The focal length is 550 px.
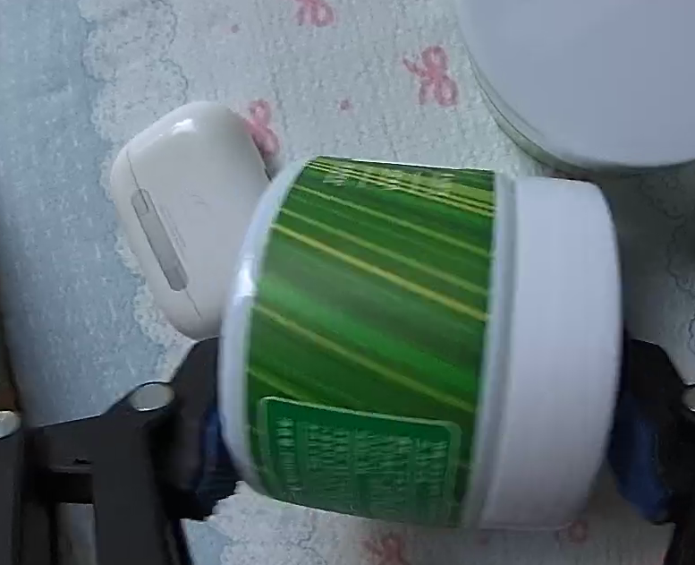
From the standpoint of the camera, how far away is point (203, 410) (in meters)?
0.089

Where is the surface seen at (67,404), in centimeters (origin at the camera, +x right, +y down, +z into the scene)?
(-9.4, 4.5, 16.5)

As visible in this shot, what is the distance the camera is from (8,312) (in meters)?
0.171

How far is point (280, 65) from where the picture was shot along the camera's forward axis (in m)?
0.133

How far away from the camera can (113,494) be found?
6.7 centimetres

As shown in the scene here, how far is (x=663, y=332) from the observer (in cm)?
11.3

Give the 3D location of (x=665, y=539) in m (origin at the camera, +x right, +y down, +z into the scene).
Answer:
(0.077, 0.073, 0.116)

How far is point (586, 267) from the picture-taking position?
0.252 feet

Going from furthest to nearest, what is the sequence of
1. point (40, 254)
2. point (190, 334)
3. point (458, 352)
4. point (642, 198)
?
point (40, 254) > point (190, 334) > point (642, 198) > point (458, 352)

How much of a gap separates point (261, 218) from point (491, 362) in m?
0.043

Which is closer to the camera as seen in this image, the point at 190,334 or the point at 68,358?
the point at 190,334

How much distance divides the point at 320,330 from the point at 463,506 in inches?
1.45

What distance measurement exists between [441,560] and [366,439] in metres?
0.078

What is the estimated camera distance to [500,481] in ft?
0.255

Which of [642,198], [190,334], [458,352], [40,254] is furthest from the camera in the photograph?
[40,254]

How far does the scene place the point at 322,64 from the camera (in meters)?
0.130

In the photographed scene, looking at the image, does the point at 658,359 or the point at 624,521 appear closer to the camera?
the point at 658,359

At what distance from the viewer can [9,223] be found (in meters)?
0.166

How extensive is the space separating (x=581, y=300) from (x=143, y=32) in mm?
139

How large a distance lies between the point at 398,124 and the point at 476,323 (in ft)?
0.223

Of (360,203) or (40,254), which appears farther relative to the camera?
(40,254)

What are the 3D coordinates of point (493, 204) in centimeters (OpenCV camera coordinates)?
(2.3, -1.2, 8.4)
